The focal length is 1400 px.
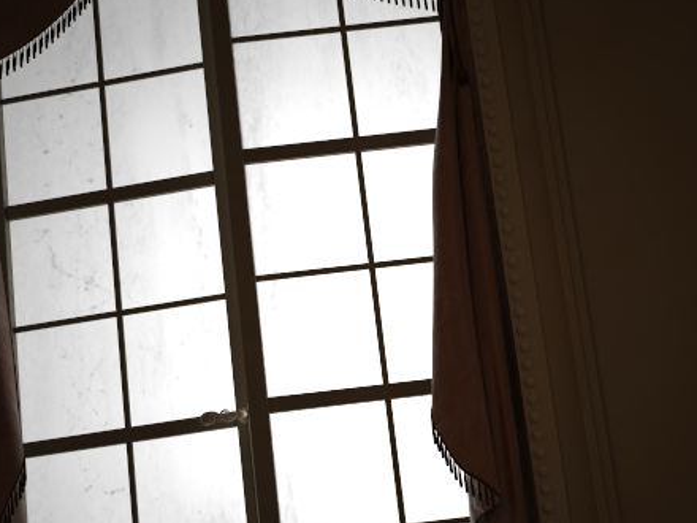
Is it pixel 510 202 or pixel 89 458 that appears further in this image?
pixel 89 458

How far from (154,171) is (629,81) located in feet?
4.10

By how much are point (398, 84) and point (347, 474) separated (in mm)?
978

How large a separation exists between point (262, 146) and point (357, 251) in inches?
14.0

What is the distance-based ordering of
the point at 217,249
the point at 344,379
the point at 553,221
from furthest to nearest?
the point at 217,249 → the point at 344,379 → the point at 553,221

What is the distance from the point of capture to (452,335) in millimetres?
3015

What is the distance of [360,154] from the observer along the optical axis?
3457mm

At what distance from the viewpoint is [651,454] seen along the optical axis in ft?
9.42

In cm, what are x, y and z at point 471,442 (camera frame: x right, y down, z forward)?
(26, 38, 294)

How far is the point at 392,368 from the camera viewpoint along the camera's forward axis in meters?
3.31

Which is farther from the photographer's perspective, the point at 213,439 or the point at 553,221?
the point at 213,439

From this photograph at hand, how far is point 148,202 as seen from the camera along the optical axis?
3.60 metres

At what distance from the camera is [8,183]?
370cm

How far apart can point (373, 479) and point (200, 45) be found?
1237mm

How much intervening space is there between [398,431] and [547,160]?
72 centimetres

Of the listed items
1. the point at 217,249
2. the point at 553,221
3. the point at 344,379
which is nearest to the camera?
the point at 553,221

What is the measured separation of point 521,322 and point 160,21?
1337mm

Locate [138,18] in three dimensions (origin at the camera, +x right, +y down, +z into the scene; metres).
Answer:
(-0.55, -0.64, 3.74)

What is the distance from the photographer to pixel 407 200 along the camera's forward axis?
11.2 ft

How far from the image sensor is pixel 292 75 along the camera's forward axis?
3524 millimetres

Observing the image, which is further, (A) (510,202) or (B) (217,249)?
(B) (217,249)

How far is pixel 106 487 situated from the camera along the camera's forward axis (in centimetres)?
343

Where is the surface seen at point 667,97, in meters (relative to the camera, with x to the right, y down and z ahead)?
(0.69, -0.35, 3.01)
